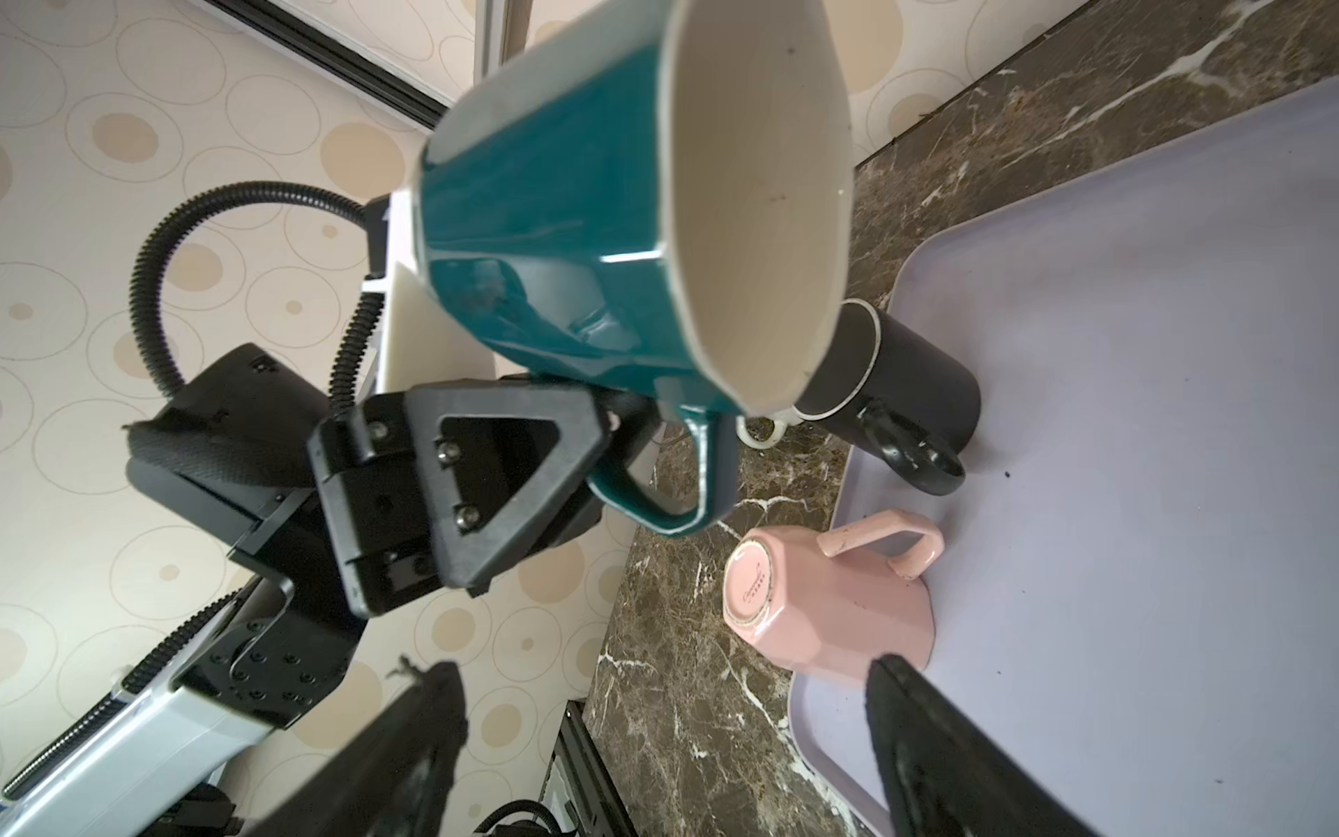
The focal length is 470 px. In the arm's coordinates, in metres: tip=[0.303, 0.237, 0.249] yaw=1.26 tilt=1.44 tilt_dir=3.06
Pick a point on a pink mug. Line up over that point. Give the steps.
Pink mug: at (830, 605)
Where the gripper would land: (1199, 806)
Offset right in the picture ≈ -0.077 m
Offset up in the picture ≈ 0.088 m
Picture right, in the arm's axes = (cos(yaw), sin(yaw)) = (cos(1.26), sin(1.26)) = (0.306, 0.952)
Picture up, in the arm's axes = (-sin(yaw), cos(yaw)) = (-0.952, 0.306)
Move = offset right · picture right + offset up · picture up = -0.077 · (0.306, 0.952) + 0.088 · (-0.952, 0.306) = (-0.107, -0.046) m
Goal = tip + move = (0.303, 0.237) + (-0.107, -0.046) = (0.196, 0.191) m
Length of the move = √((-0.107)² + (-0.046)²) = 0.116 m
Lined up to begin with (within 0.02 m)? 0.116 ≥ 0.02, so no
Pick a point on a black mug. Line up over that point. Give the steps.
Black mug: at (890, 393)
Where the gripper would land: (1199, 806)
Offset right in the picture ≈ 0.004 m
Offset up in the picture ≈ 0.175 m
Picture right, in the arm's axes = (cos(yaw), sin(yaw)) = (cos(1.26), sin(1.26)) = (0.306, 0.952)
Picture up, in the arm's axes = (-sin(yaw), cos(yaw)) = (-0.952, 0.306)
Move = offset right · picture right + offset up · picture up = 0.004 · (0.306, 0.952) + 0.175 · (-0.952, 0.306) = (-0.165, 0.057) m
Goal = tip + move = (0.303, 0.237) + (-0.165, 0.057) = (0.138, 0.294) m
Length of the move = √((-0.165)² + 0.057²) = 0.175 m
Lined up to begin with (within 0.02 m)? 0.175 ≥ 0.02, so no
